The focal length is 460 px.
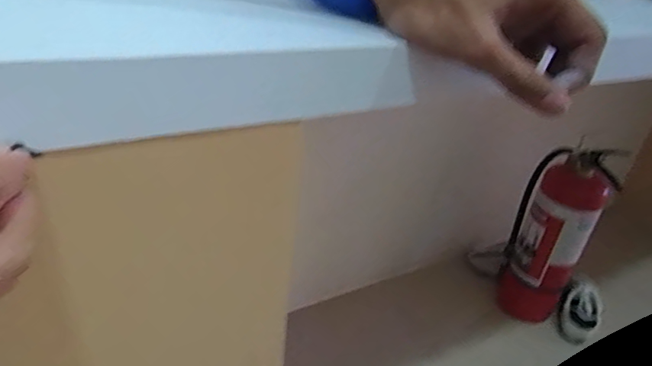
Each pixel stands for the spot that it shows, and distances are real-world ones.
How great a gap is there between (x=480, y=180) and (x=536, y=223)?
183 mm

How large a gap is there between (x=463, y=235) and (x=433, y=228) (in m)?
0.069

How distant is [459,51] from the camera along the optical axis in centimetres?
25.7

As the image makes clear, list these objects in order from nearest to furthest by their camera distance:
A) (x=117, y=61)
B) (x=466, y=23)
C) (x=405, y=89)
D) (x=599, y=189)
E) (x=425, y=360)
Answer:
(x=117, y=61), (x=466, y=23), (x=405, y=89), (x=599, y=189), (x=425, y=360)

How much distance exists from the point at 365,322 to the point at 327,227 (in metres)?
0.246

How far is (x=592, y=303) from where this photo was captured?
41.53 inches

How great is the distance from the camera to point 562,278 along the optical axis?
3.625 feet

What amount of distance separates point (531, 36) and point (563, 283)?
0.978m

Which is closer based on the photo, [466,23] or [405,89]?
[466,23]

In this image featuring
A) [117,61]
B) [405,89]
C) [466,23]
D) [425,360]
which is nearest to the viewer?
[117,61]

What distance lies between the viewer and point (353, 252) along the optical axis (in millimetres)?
1133

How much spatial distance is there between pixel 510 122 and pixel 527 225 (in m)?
0.247

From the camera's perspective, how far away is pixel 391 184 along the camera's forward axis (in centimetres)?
104.5

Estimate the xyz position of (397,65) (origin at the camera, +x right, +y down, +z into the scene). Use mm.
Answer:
(41, -68, 269)

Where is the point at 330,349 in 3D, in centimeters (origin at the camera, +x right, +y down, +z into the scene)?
(0.9, 36.5, 101.4)

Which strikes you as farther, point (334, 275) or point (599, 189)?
point (334, 275)

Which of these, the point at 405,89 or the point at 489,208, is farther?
the point at 489,208

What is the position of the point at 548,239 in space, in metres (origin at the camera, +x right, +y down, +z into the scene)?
(0.482, 0.123, 1.004)

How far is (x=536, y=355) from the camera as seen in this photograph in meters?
1.038

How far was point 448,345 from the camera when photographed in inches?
42.87

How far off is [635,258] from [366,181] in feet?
2.689

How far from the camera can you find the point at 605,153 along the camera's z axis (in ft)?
3.029

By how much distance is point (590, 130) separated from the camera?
93.8cm
